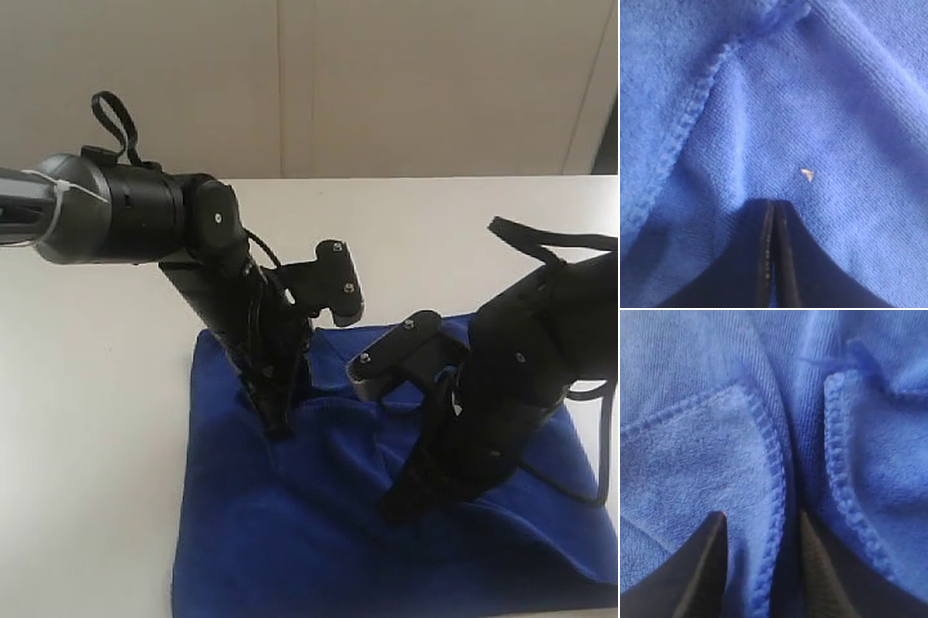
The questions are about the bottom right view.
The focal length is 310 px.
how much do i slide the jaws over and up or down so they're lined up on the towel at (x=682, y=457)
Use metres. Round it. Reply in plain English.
0.03 m left and 0.03 m up should do it.
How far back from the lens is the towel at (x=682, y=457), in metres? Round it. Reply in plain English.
It's about 0.12 m away.
